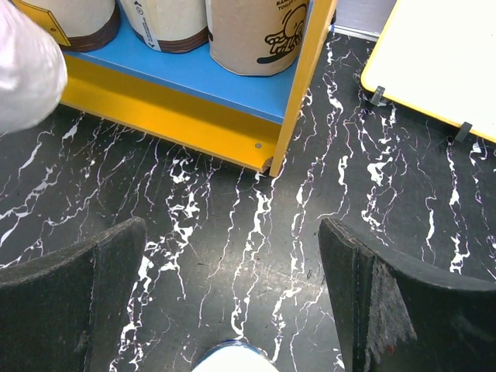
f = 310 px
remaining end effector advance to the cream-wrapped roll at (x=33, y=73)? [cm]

15.4 centimetres

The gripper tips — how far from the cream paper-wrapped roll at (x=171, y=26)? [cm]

26.9 centimetres

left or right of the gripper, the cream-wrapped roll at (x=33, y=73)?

left

